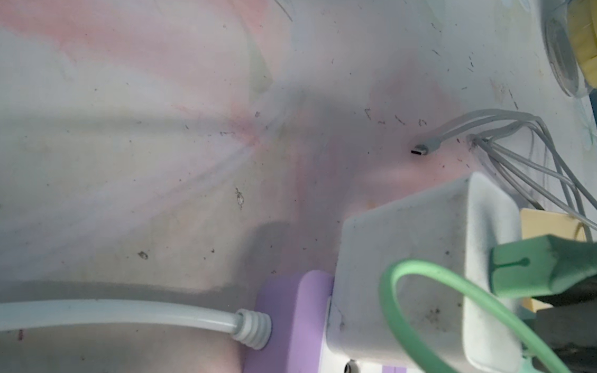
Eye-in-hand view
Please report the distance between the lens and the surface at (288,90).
It's roughly 18.9 cm from the lens.
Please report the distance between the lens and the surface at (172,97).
It's roughly 15.1 cm from the lens.
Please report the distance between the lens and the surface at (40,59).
It's roughly 12.8 cm from the lens.
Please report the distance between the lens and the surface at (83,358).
It's roughly 10.6 cm from the lens.
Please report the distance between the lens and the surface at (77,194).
It's roughly 12.0 cm from the lens.
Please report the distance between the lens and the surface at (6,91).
It's roughly 11.9 cm from the lens.
